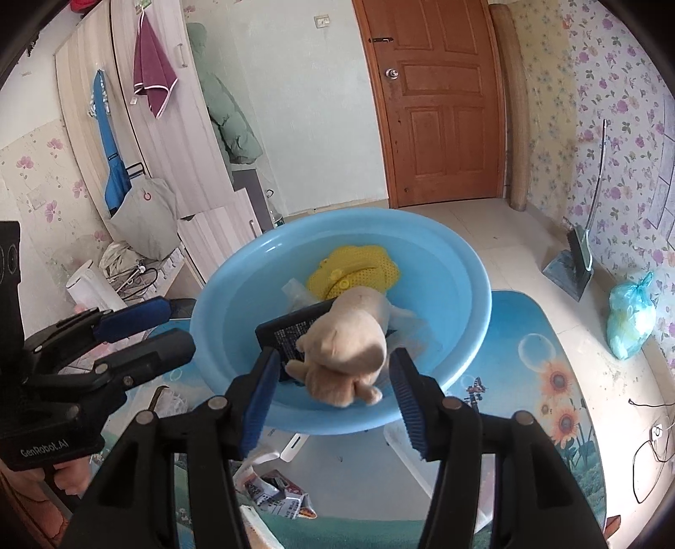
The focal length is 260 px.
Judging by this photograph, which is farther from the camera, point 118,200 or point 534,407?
point 118,200

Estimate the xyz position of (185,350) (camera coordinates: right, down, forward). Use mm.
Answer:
(-71, 31, 106)

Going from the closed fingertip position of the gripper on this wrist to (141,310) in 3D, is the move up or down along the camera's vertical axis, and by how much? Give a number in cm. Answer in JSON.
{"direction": "up", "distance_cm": 2.0}

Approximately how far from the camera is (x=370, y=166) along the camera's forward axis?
1.441 meters

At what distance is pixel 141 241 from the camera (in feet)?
2.432

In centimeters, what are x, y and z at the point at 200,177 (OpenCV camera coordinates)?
(-46.4, -37.3, 75.6)

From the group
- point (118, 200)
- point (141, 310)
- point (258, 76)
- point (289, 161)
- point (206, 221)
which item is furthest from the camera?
point (289, 161)

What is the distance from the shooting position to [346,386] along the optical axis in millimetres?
118

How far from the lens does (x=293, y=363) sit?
0.433ft

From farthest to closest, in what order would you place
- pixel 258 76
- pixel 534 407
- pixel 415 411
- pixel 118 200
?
1. pixel 258 76
2. pixel 118 200
3. pixel 534 407
4. pixel 415 411

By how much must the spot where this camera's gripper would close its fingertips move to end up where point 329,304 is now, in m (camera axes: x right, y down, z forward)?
(-0.005, -0.020, 0.098)

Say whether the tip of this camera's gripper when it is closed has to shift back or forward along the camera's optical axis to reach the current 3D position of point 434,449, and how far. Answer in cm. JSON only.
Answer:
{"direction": "back", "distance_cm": 6.7}

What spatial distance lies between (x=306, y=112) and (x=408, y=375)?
1.512 meters

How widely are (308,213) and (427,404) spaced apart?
1.624m

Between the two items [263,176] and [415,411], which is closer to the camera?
[415,411]

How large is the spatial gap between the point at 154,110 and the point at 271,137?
0.853m

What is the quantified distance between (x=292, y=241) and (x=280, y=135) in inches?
51.64

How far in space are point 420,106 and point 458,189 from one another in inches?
24.27

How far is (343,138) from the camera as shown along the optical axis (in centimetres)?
132.3

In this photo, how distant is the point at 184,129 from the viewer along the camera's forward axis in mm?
630

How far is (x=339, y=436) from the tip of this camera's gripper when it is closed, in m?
0.109

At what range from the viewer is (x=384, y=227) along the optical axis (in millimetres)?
277

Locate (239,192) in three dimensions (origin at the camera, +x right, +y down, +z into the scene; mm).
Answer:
(-377, -368, 932)

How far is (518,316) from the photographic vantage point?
0.784 ft

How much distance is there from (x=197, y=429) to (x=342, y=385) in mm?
72

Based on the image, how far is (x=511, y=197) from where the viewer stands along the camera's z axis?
1.375 meters

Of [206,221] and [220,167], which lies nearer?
[220,167]
